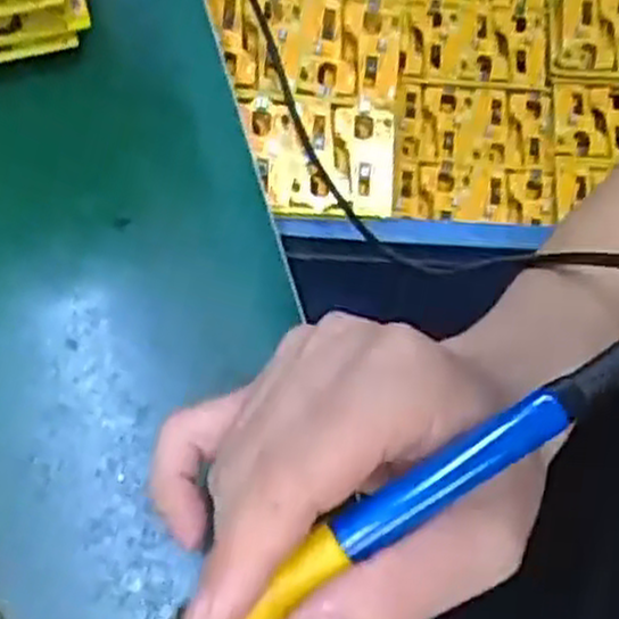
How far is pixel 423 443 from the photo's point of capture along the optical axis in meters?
0.233

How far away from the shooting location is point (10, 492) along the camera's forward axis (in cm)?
32.4

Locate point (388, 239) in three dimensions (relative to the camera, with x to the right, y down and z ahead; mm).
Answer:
(54, -47, 636)

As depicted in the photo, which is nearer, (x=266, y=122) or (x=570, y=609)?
(x=570, y=609)

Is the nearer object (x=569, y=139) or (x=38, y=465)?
(x=38, y=465)

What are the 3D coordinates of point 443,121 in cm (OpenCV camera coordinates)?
(10.8, -15.1, 75.7)

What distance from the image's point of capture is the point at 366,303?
692 millimetres

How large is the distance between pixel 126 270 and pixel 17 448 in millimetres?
80

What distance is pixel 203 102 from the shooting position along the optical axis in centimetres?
37.9

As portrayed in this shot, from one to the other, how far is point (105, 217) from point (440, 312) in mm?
384

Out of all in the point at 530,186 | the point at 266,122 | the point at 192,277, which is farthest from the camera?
the point at 530,186

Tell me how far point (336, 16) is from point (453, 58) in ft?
0.483

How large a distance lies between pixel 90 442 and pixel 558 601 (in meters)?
0.214

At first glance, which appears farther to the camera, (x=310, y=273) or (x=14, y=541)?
(x=310, y=273)

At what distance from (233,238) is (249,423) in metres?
0.130

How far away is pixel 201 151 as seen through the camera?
0.369m

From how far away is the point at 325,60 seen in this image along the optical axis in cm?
64.6

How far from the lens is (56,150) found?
36.8 cm

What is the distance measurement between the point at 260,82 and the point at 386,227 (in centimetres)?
13.4

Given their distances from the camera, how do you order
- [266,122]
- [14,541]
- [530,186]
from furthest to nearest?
[530,186] > [266,122] > [14,541]

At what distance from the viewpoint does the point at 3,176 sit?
1.198 feet

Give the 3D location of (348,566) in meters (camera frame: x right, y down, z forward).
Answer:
(0.010, 0.066, 0.227)

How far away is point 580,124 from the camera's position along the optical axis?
2.450ft
